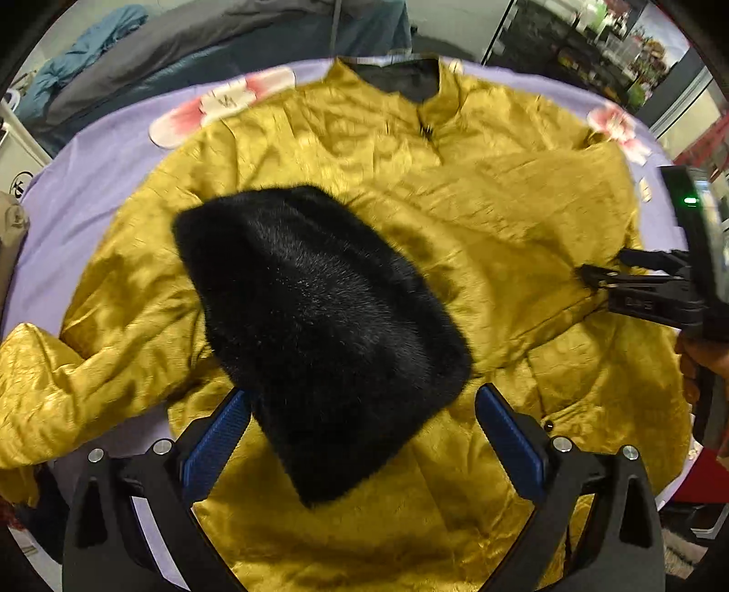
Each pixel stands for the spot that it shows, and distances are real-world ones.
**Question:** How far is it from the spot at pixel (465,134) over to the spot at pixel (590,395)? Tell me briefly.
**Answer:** I'd say 10.3 in.

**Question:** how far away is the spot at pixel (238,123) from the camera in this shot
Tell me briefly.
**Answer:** It's 7.6 in away.

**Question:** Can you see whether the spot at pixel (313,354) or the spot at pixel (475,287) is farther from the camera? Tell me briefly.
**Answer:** Farther: the spot at pixel (475,287)

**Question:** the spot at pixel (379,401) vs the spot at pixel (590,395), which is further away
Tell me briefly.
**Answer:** Looks like the spot at pixel (590,395).

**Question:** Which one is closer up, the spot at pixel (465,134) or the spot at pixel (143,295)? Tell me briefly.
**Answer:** the spot at pixel (143,295)

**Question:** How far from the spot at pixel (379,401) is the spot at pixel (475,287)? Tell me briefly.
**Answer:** The distance is about 3.9 in.

